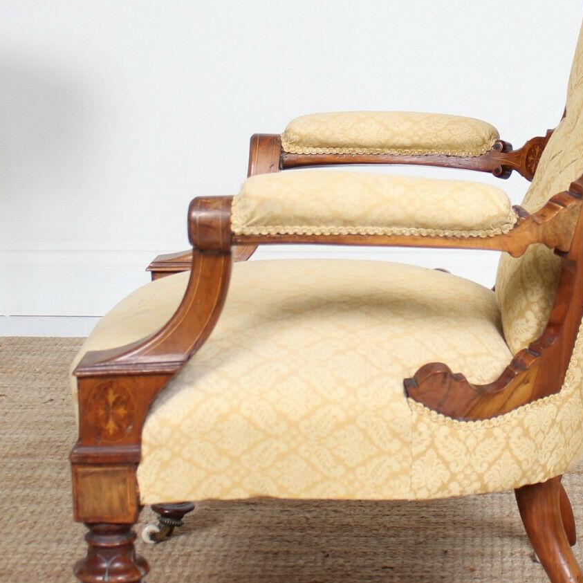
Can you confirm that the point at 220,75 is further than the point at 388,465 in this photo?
Yes

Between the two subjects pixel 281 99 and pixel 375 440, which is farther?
pixel 281 99

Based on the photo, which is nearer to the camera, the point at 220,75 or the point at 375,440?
the point at 375,440

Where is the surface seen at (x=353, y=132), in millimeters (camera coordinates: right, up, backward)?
(98, 253, -2264)

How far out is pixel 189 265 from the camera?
2293 mm

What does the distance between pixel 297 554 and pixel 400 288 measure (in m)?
0.54

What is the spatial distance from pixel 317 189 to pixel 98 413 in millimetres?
375

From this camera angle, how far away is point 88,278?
3.73 meters

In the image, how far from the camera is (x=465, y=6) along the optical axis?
3521mm

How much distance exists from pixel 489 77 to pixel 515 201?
0.32 m

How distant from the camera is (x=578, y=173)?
181 centimetres

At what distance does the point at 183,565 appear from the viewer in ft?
7.43

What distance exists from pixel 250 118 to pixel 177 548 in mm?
1547

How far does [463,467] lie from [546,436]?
0.12 meters

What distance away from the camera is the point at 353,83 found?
3.58 metres

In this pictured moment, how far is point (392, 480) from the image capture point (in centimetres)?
173

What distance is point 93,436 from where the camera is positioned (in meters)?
1.72

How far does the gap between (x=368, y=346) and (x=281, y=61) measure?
194 centimetres

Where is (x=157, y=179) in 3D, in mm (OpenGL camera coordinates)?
(-344, 288, -3676)

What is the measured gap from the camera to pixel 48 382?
3175mm

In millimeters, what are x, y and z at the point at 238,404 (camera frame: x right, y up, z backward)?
(-62, -134, -1705)
